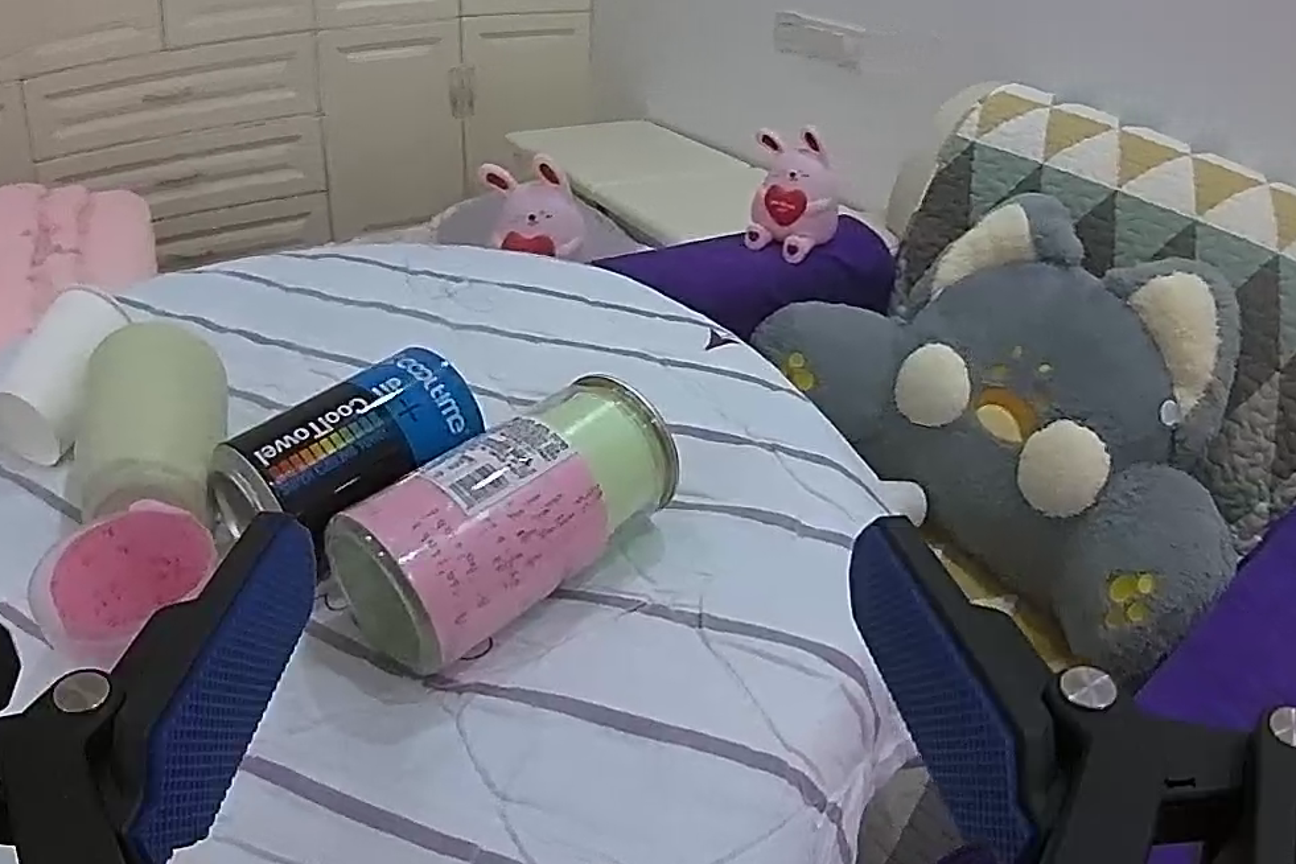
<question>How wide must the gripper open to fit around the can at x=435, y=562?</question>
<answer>6.3 centimetres</answer>
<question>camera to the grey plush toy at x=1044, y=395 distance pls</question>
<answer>70.2 centimetres</answer>
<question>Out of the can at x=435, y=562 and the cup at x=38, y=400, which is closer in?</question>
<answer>the can</answer>
